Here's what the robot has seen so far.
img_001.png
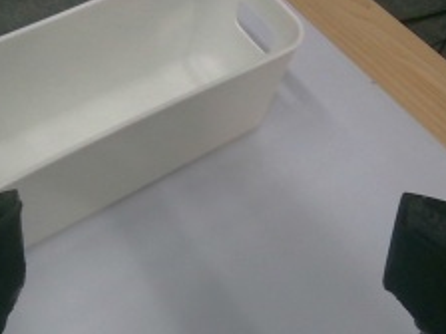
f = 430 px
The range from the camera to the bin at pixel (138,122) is 23.0 centimeters.
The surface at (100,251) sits 28.4 centimeters from the camera.
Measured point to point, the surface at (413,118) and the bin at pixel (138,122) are 24.8 centimeters apart.
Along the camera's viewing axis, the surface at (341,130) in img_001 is 36.3 centimeters out.
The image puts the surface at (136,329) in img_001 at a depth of 26.4 centimeters.
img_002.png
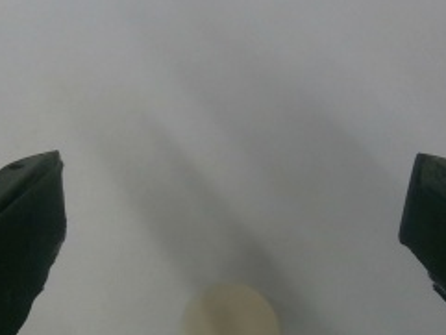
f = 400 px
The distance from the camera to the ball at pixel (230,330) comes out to 14.9 centimeters.
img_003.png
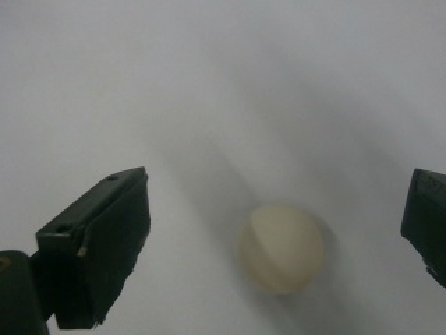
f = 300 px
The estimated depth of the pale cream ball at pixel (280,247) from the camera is 12.2 centimeters.
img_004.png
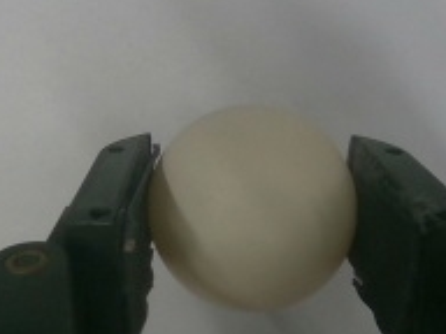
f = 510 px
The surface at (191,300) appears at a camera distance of 15.4 centimeters.
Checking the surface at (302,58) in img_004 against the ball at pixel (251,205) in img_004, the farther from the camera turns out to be the surface at (302,58) in img_004.
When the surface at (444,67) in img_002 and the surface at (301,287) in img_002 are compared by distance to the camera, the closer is the surface at (301,287) in img_002.
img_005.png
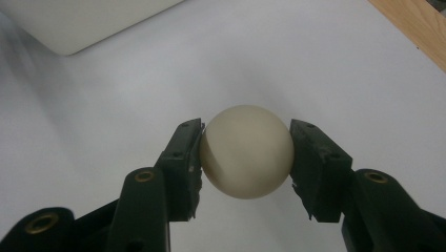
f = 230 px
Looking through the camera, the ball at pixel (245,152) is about 7.3 centimeters away.
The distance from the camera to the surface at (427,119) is 25.9 centimeters.
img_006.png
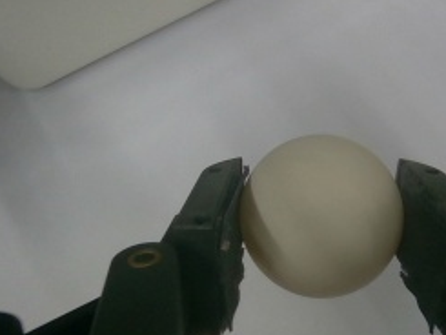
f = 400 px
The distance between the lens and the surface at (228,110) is 27.2 centimeters.
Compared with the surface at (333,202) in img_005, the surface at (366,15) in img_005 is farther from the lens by 22.9 centimeters.
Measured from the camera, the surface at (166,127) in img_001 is 25.5 centimeters away.
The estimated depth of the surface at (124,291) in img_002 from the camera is 18.5 centimeters.
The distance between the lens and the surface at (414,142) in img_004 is 16.5 centimeters.
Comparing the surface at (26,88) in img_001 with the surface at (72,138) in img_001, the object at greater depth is the surface at (72,138) in img_001.
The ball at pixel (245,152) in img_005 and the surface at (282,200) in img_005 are 17.7 centimeters apart.
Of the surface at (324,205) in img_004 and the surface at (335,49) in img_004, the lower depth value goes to the surface at (324,205) in img_004.
